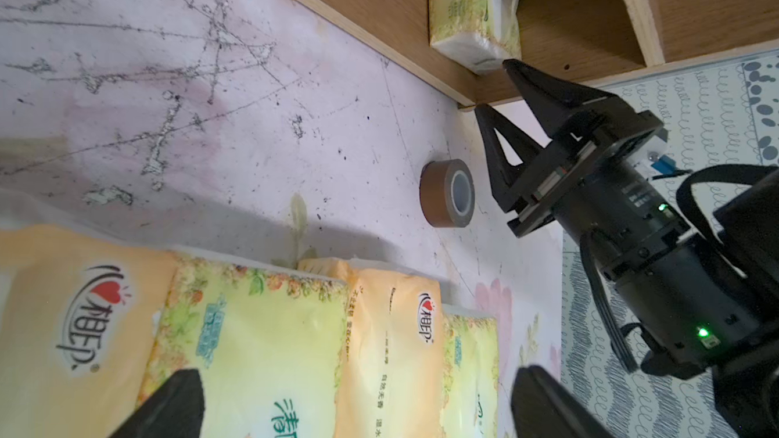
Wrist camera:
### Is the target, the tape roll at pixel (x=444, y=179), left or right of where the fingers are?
Right, I think.

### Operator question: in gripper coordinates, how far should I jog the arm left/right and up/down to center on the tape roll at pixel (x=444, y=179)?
It's 2.9 inches to the right and 2.7 inches down.

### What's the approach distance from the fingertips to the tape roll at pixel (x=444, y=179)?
Around 9.0 inches to go.

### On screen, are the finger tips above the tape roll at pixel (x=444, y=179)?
No.

